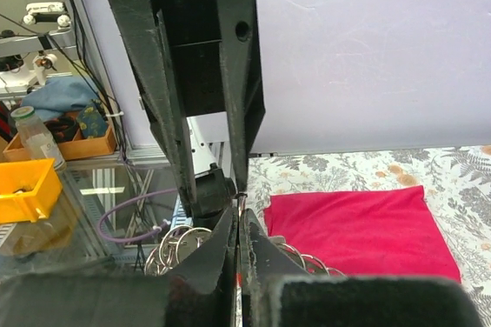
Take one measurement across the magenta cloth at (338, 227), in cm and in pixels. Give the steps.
Actual size ~ 30.3 cm
Opposite edges: (266, 222), (440, 234)
Size in the image = sqrt((440 - 266)**2 + (234 - 222)**2) = 174 px
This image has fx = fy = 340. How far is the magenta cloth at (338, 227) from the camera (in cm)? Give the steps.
Depth = focal length * actual size / size in the image = 340 * 30.3 / 174 = 59.2 cm
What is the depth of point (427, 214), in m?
0.621
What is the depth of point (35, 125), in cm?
75.8
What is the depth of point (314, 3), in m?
0.676
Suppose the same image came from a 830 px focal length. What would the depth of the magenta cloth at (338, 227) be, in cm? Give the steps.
Depth = focal length * actual size / size in the image = 830 * 30.3 / 174 = 144.5 cm
